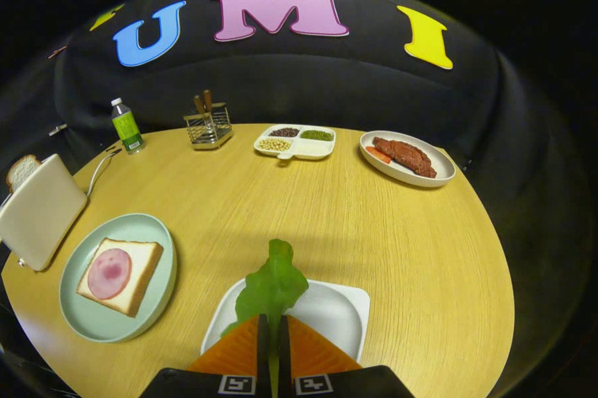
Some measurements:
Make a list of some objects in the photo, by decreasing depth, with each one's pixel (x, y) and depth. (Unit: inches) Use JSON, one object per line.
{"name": "metal wire basket", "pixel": [211, 130], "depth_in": 16.8}
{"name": "green bottle", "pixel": [123, 119], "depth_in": 16.4}
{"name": "white plate", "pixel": [301, 149], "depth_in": 15.5}
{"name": "brown cooked meat", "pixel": [409, 156], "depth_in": 13.2}
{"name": "white plate", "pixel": [446, 170], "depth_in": 12.7}
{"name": "bread slice", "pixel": [145, 257], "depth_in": 9.1}
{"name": "pink ham slice", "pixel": [109, 273], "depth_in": 8.2}
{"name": "white plate", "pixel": [340, 313], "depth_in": 7.5}

